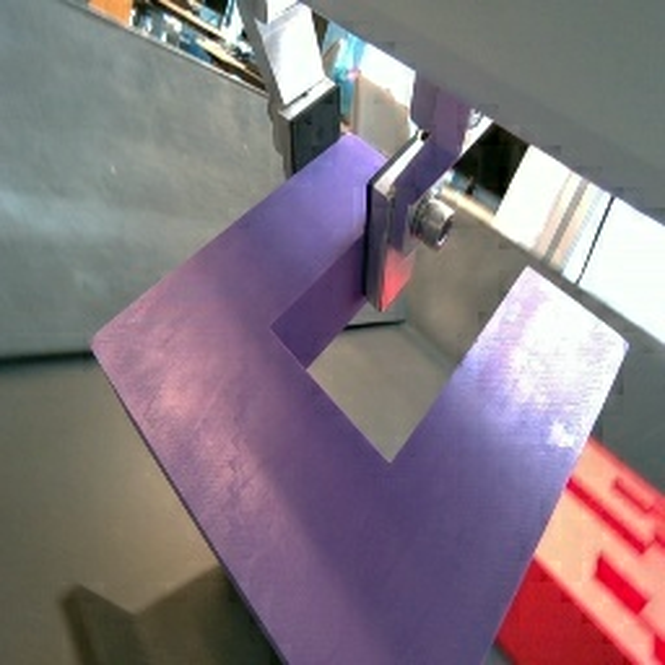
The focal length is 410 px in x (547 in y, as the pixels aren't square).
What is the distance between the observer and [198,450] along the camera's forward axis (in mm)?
88

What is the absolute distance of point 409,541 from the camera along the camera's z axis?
7.9 centimetres

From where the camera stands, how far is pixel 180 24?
2148 mm

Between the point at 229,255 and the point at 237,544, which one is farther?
the point at 229,255

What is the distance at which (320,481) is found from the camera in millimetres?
85

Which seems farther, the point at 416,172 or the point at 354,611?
the point at 416,172

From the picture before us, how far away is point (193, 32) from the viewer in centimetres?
211.8

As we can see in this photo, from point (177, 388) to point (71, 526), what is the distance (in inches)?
5.54

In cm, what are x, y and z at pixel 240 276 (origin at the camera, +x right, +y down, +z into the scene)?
(-2.3, -1.1, 11.0)

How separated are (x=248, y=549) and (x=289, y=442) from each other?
1.8 cm

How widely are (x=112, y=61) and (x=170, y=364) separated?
309 millimetres

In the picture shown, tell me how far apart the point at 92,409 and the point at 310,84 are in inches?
7.91

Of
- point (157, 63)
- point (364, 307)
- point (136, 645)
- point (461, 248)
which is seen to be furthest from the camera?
point (461, 248)

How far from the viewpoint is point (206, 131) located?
38.0 cm

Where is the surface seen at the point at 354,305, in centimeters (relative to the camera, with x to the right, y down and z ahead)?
(1.0, -0.7, 13.5)

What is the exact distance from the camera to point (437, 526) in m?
0.081

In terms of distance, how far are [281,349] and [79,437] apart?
0.184 meters

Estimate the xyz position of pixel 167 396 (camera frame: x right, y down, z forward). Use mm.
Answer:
(-36, 11, 94)

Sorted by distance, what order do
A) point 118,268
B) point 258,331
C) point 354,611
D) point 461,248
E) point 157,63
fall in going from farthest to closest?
point 461,248
point 157,63
point 118,268
point 258,331
point 354,611

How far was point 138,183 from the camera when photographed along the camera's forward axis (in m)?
0.317

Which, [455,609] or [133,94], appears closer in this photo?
[455,609]

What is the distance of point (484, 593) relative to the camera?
0.075 meters

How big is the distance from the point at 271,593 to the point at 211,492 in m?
0.020
